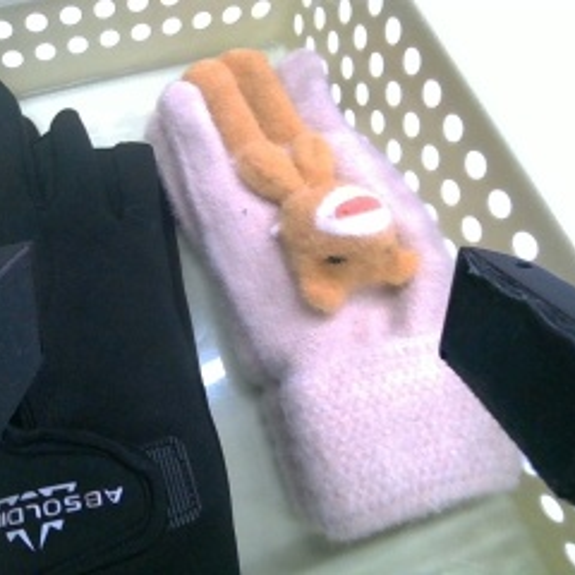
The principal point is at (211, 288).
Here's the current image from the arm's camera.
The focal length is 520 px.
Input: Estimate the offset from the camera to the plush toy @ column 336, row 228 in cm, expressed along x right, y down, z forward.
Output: 3.9, -1.8, 16.1
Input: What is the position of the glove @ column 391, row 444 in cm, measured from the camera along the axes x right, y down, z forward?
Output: 5.4, 4.7, 15.5
